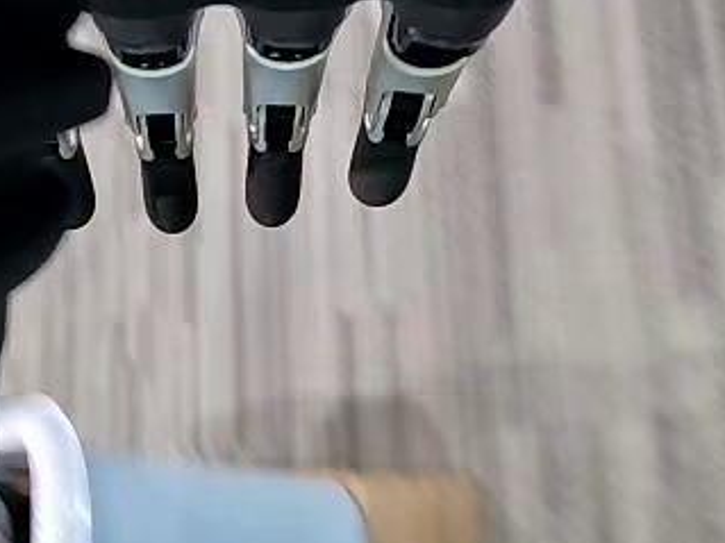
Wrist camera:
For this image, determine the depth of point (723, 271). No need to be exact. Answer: approximately 572mm
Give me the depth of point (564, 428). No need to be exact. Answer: approximately 627mm
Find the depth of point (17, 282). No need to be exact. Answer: approximately 62mm
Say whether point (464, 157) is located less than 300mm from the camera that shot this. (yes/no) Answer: no
